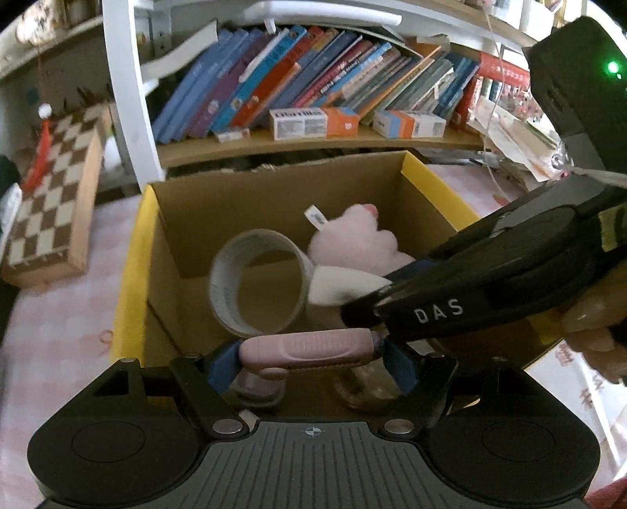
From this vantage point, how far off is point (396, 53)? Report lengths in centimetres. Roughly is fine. 42 centimetres.
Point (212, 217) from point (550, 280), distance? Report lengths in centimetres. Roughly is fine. 24 centimetres.
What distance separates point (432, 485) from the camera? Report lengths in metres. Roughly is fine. 0.04 metres.
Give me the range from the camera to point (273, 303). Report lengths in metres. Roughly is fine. 0.27 metres.
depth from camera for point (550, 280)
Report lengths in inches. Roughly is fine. 3 inches.
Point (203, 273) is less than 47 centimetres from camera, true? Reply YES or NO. YES.
